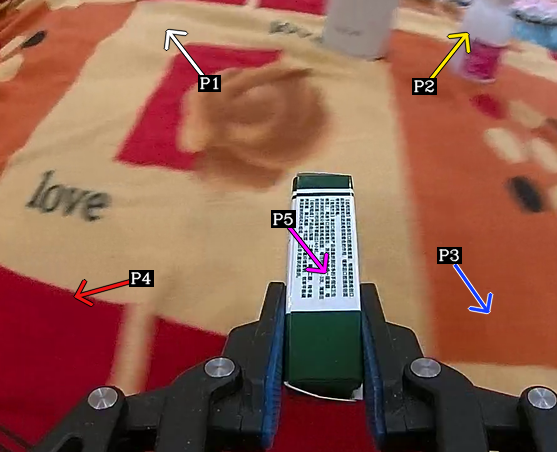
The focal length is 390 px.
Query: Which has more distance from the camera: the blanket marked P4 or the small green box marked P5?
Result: The blanket
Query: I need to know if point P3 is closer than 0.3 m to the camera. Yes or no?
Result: Yes
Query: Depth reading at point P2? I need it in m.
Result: 0.287 m
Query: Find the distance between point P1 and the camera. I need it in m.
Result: 0.323 m
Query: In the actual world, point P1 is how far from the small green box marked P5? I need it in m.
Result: 0.313 m
